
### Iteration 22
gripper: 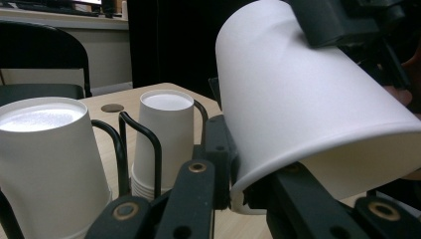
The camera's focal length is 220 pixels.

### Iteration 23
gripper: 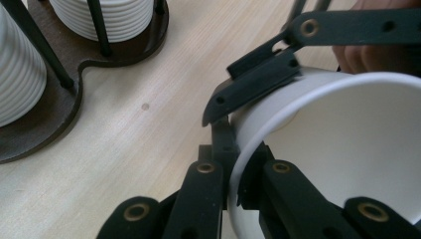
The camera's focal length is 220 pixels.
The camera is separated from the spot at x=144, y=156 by 172 mm.
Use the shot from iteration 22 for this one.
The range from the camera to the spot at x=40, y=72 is 1345 mm.
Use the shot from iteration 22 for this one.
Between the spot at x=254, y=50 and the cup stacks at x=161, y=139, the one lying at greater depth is the cup stacks at x=161, y=139.
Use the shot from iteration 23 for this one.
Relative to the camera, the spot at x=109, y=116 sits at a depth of 172 mm.
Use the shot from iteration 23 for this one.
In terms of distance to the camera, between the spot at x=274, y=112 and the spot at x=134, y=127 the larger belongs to the spot at x=134, y=127.
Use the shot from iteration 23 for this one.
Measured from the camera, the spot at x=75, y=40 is 167 mm away.
